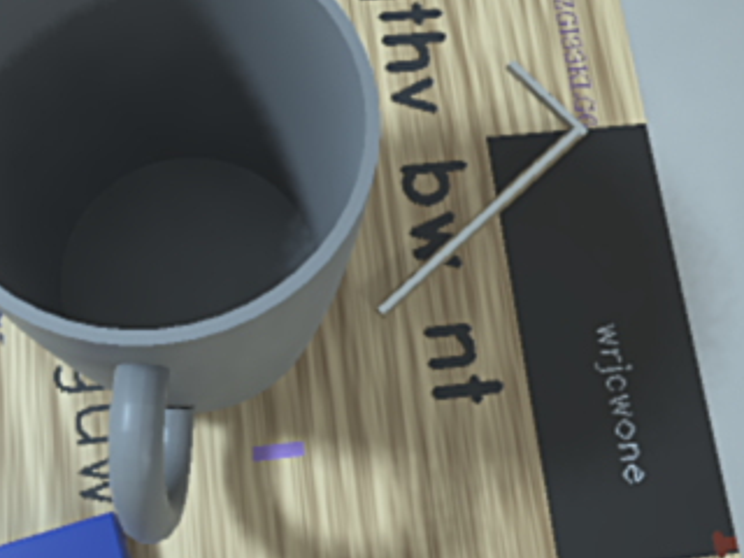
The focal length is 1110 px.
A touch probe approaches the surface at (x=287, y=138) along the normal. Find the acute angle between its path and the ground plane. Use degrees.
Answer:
Approx. 4 degrees.
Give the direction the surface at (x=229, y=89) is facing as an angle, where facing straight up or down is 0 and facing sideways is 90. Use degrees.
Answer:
Approx. 86 degrees.
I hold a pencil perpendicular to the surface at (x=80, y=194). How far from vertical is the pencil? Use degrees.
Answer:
Approx. 84 degrees.
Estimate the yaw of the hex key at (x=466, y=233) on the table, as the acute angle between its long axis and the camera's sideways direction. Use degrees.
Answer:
Approx. 44 degrees.
